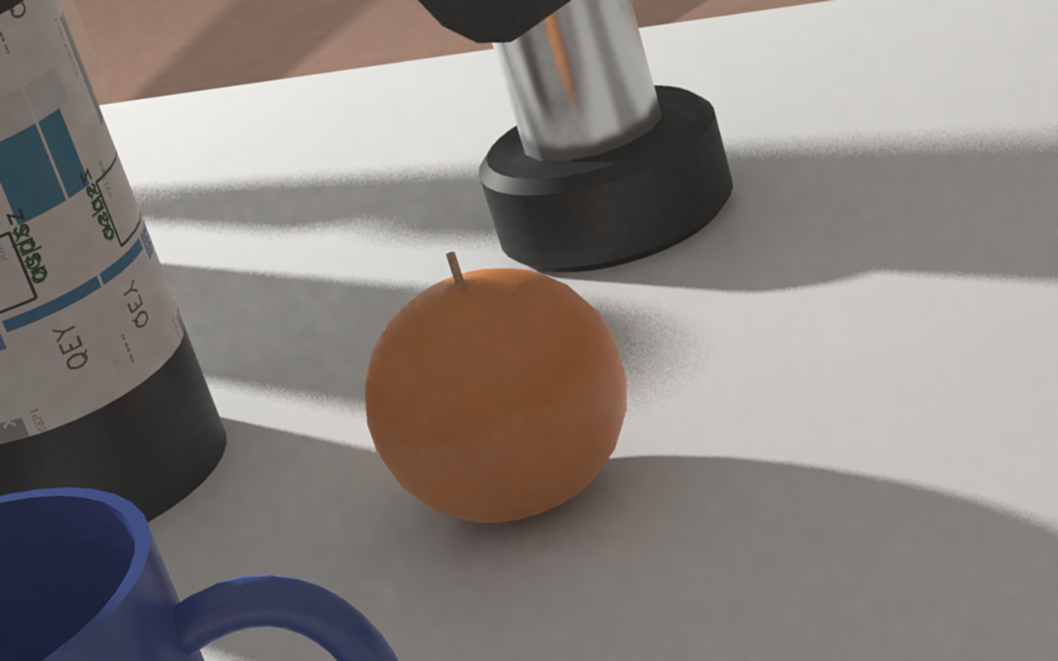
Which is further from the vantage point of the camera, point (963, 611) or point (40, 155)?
point (40, 155)

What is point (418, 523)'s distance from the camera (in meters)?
0.569

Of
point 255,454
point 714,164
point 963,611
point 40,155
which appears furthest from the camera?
point 714,164

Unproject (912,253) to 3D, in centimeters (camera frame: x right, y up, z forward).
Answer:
(11.8, 2.4, 63.4)

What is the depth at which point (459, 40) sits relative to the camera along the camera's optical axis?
12.446ft

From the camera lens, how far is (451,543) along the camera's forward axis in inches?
21.82

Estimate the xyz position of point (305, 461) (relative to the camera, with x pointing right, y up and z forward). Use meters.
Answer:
(-0.067, -0.040, 0.622)

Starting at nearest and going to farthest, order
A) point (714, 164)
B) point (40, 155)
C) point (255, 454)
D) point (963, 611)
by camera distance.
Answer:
point (963, 611), point (40, 155), point (255, 454), point (714, 164)

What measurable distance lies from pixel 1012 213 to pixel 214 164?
395mm

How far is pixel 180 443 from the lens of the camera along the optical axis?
62.0 centimetres

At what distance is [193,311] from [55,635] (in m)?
0.333

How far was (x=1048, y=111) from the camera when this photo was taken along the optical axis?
0.703m

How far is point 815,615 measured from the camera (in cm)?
47.8

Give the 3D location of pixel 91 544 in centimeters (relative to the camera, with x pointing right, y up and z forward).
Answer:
(-8.9, -4.4, 41.8)

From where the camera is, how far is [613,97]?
2.230 feet

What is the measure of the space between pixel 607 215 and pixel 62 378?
0.188 metres

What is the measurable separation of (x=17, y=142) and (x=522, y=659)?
205 mm

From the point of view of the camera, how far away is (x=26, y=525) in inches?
16.60

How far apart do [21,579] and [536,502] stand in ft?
0.495

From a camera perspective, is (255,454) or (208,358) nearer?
(255,454)

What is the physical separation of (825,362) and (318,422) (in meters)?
0.162

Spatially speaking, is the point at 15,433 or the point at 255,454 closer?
the point at 15,433

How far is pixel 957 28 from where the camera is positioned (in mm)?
801
